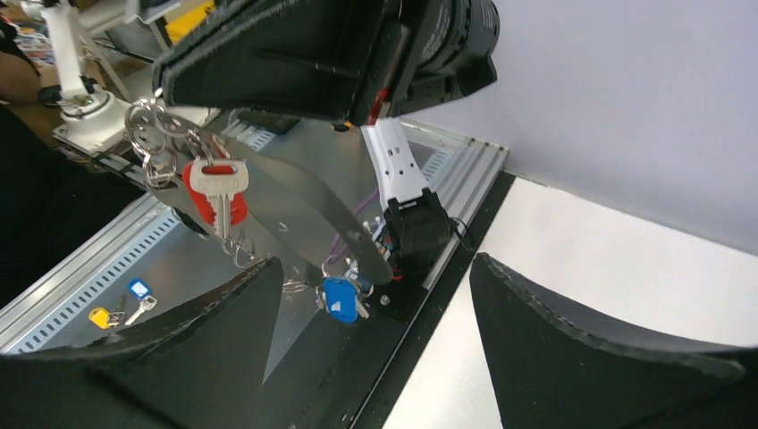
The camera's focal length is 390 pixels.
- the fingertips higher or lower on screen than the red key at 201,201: lower
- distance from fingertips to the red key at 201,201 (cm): 9
